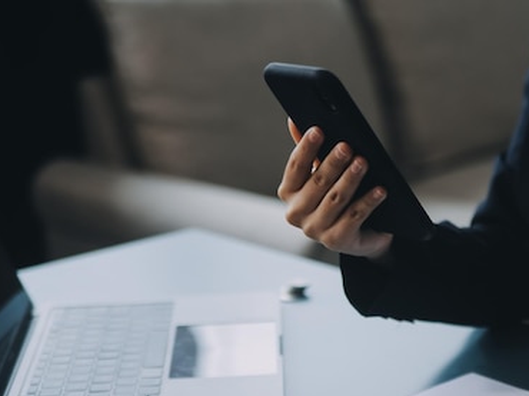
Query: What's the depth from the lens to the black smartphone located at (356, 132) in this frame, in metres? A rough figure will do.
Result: around 1.23 m
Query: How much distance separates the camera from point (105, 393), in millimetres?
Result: around 1277 mm
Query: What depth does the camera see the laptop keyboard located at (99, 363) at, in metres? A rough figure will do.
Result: around 1.34 m
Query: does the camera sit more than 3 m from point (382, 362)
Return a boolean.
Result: false
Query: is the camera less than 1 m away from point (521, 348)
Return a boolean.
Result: false
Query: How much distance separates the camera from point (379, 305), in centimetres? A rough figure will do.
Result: around 138 cm
